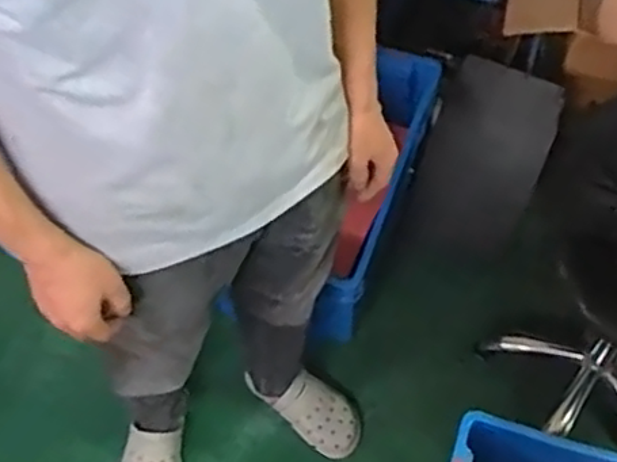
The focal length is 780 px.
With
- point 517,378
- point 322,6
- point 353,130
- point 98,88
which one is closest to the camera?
point 98,88

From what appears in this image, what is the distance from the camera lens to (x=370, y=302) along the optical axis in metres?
1.722

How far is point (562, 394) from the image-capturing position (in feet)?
4.890

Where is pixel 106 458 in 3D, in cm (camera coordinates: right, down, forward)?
(-38.5, 43.9, 151.2)

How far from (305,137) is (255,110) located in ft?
0.388

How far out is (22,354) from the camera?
1722 millimetres

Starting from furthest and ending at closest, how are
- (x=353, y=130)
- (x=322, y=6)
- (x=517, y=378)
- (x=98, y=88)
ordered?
(x=517, y=378) → (x=353, y=130) → (x=322, y=6) → (x=98, y=88)

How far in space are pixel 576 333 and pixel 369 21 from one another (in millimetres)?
904

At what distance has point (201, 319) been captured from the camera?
100.2cm

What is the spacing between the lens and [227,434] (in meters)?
1.549

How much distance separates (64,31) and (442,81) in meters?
1.252

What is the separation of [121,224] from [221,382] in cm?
86.9

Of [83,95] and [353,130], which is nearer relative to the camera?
[83,95]

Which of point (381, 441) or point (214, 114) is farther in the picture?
point (381, 441)

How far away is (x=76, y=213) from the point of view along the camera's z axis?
2.475 feet

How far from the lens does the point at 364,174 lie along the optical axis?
967mm

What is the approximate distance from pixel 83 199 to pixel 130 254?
101mm

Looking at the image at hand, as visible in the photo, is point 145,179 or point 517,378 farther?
point 517,378

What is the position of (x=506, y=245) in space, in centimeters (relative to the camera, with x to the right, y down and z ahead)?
(41.2, 3.2, 158.4)

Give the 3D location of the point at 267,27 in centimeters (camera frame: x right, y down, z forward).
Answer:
(-3.3, -17.0, 66.3)

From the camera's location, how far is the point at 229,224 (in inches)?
33.88

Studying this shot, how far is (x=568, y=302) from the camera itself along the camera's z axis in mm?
1499

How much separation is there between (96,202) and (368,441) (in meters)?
0.962
